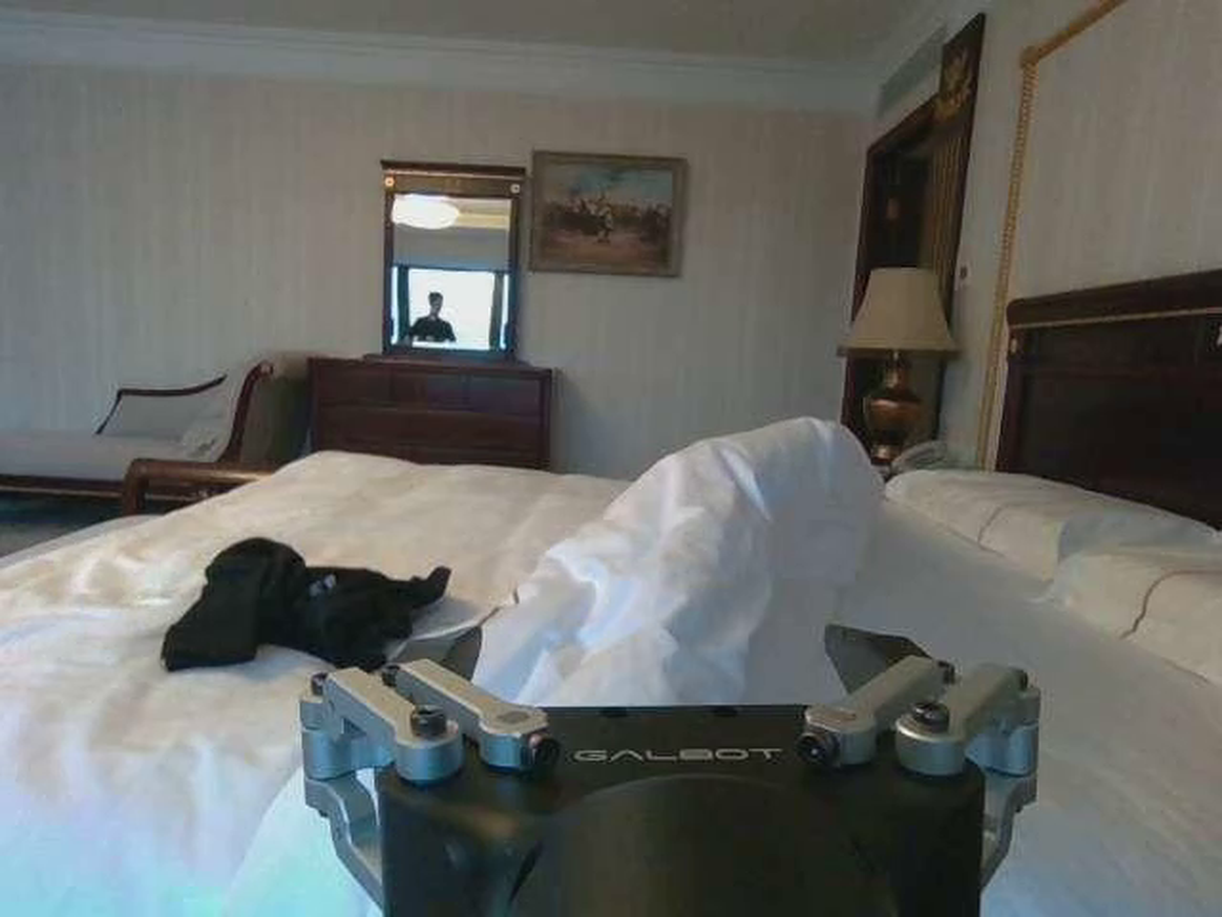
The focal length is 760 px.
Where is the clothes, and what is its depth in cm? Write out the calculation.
Pixel: (294, 602)
Edge pixels: (191, 604), (433, 602)
Size in pixels = sqrt((433 - 191)^2 + (604 - 602)^2) = 242 px
Physical size: about 26.7 cm
Distance from the camera = focal length * physical size / size in pixels = 760 * 26.7 / 242 = 83.9 cm
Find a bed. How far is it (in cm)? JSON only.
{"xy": [115, 728], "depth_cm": 62.4}
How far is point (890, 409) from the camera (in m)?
2.77
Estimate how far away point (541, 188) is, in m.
3.93
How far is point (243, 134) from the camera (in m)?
3.88
